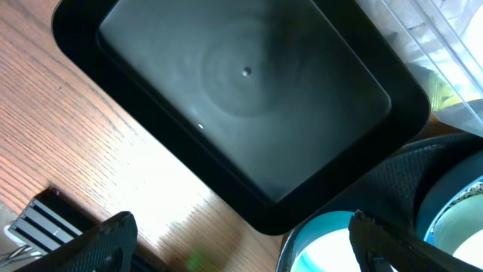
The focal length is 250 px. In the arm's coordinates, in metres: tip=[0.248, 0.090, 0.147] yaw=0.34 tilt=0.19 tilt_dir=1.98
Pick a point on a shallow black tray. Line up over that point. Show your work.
Shallow black tray: pixel (297, 103)
Where the gripper would land: (245, 128)
Gap right in the image ≈ 0.051 m
Gap up in the image ≈ 0.025 m
Image right, in the arm's axes = (cos(yaw), sin(yaw)) = (cos(0.34), sin(0.34)) = (0.943, 0.333)
Image up, in the arm's axes = (-sin(yaw), cos(yaw)) = (-0.333, 0.943)
Move = gap right × image right + gap up × image up = 0.051 × (0.943, 0.333) + 0.025 × (-0.333, 0.943) = (0.040, 0.041) m
New position = tip + move = (0.248, 0.090) + (0.040, 0.041) = (0.288, 0.131) m
Distance to move = √(0.040² + 0.041²) = 0.057 m
Lined up already (within 0.02 m)? 0.057 ≥ 0.02, so no
